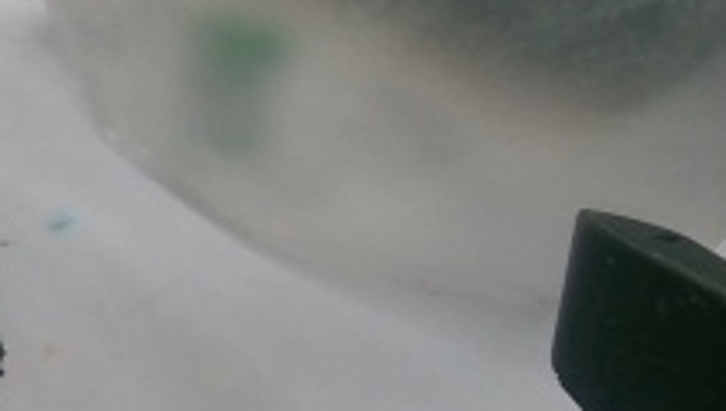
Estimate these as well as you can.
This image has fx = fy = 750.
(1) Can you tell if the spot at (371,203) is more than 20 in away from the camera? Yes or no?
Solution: no
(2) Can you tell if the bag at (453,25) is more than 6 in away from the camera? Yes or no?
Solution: yes
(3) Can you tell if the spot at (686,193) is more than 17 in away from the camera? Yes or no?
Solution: no
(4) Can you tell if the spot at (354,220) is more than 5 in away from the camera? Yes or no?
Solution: yes
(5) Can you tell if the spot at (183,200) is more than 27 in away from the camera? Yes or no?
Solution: no
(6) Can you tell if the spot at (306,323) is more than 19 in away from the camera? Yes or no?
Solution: no
